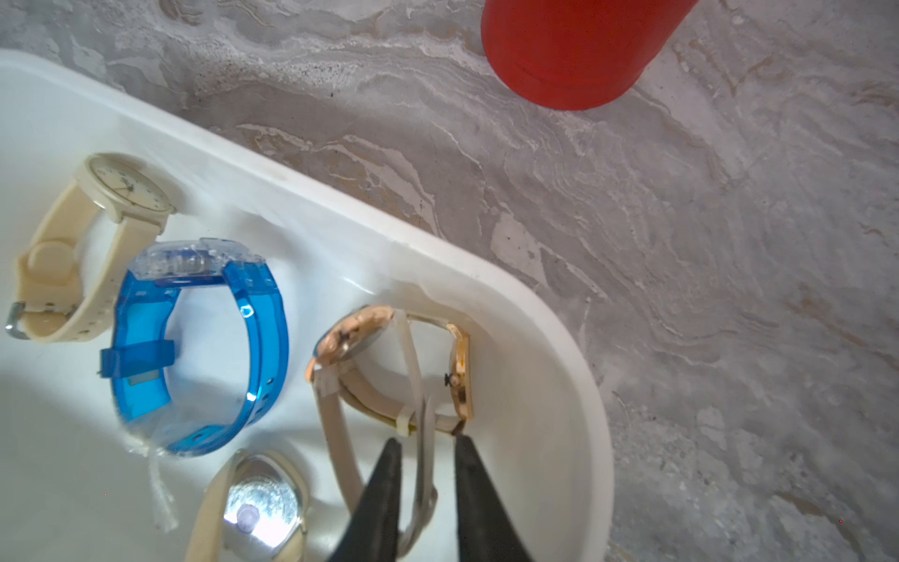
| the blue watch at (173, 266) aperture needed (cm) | 6.8 |
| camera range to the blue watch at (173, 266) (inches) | 4.5 |
